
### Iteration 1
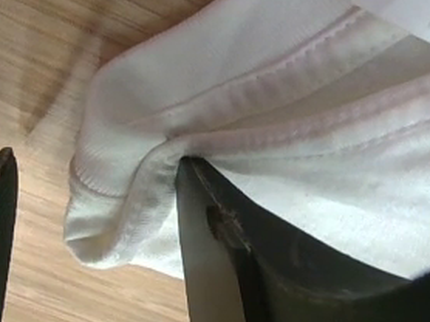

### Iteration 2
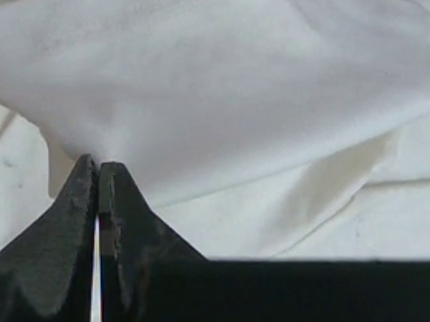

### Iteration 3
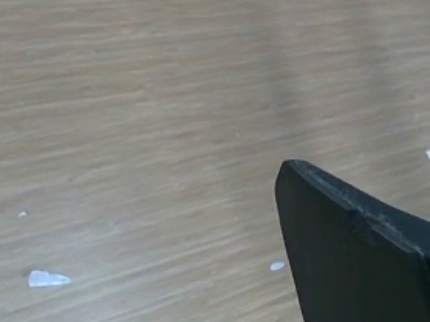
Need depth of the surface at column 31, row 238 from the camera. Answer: Looks like 468 millimeters.
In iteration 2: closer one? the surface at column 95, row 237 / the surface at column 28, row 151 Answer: It looks like the surface at column 95, row 237 is nearer.
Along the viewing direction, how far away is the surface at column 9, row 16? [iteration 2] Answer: It's 192 millimeters away.
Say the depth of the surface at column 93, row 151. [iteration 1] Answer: 145 millimeters.
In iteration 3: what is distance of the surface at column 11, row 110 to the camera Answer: 477 millimeters or so.
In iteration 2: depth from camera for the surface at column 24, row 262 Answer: Approximately 82 millimeters.
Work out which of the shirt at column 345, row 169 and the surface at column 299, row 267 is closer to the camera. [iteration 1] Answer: That's the surface at column 299, row 267.
